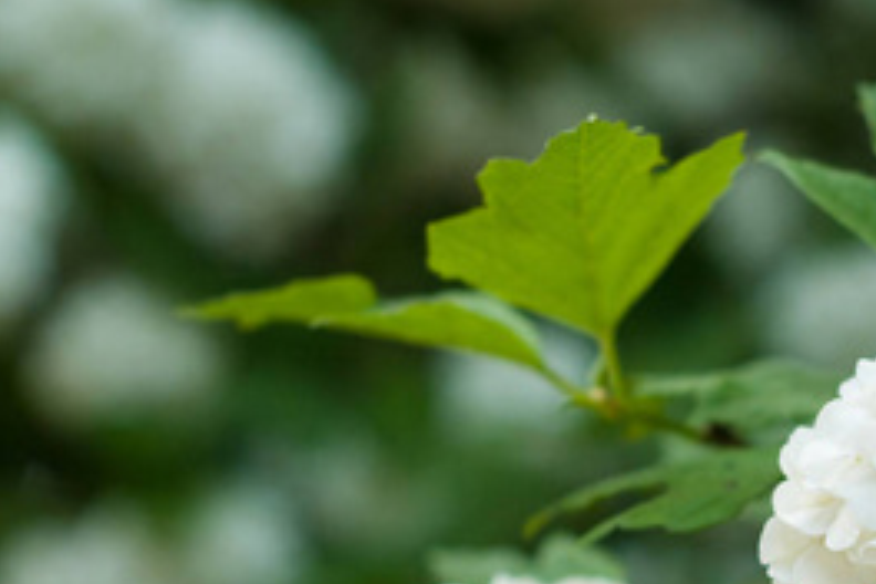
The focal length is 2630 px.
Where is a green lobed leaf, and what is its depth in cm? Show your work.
Position in the image: (386, 316)
Opposite edges: (187, 310), (539, 340)
Size in pixels = sqrt((539 - 187)^2 + (340 - 310)^2) = 353 px
Real size: about 4.8 cm
Depth = focal length * real size / size in pixels = 2630 * 4.8 / 353 = 35.8 cm
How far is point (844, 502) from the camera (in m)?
0.306
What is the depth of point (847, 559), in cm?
30.8
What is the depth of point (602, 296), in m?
0.362
